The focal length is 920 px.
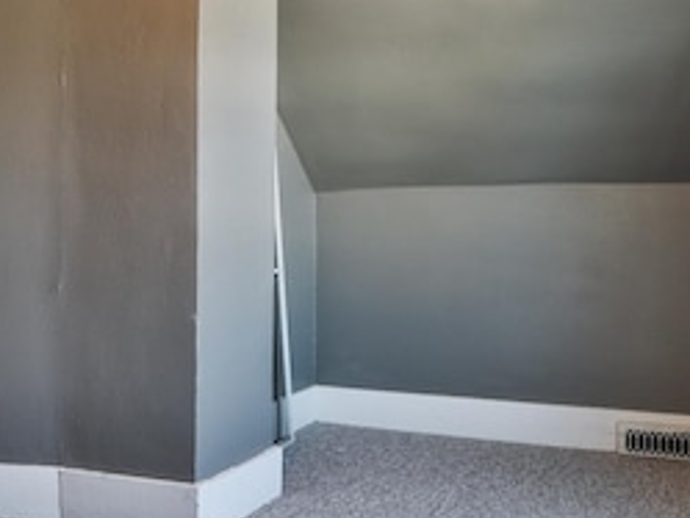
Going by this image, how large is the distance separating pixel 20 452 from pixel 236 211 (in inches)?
40.9

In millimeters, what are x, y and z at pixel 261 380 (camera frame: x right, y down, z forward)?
(-286, 408, 3113)

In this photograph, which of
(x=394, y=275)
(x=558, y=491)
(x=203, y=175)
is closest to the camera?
(x=203, y=175)

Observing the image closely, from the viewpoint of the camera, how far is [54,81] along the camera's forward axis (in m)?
2.85

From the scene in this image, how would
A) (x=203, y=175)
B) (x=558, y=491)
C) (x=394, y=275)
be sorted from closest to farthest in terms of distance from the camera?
(x=203, y=175), (x=558, y=491), (x=394, y=275)

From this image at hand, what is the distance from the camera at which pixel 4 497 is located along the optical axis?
2914 mm

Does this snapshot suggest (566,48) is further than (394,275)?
No

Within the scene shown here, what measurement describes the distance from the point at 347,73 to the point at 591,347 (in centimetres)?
150

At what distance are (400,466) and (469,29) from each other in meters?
1.65

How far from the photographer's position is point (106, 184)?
2.79m

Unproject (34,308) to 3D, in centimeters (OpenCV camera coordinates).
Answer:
(-100, 16, 290)

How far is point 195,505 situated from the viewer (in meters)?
2.71

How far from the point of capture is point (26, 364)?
291 centimetres

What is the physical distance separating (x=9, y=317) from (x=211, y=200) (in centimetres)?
79

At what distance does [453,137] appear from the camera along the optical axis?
3.74m

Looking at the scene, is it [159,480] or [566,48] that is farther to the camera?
[566,48]

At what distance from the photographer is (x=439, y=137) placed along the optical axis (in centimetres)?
376

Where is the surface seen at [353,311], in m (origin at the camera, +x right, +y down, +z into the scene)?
(0.03, 0.23, 4.19)

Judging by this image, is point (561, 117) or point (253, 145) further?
point (561, 117)

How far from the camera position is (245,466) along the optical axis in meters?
2.96

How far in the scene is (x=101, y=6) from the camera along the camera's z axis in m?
2.77

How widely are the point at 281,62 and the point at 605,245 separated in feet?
4.99

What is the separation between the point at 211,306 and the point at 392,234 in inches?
59.4
